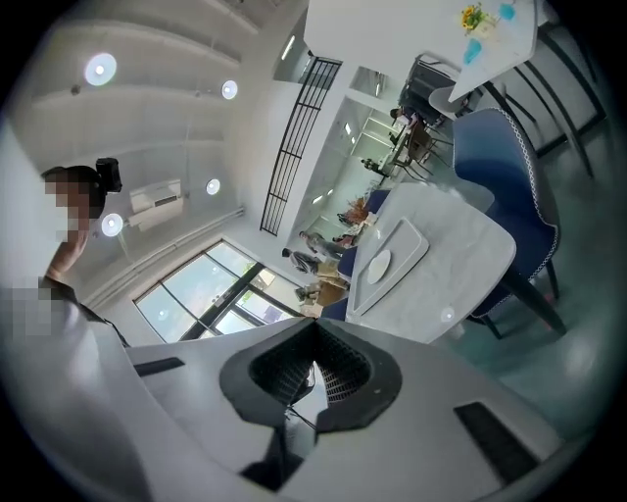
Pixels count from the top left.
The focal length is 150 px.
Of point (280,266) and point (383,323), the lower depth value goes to point (383,323).
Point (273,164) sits 4.12 meters from the camera.
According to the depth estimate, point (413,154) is 1.71 meters from the camera.
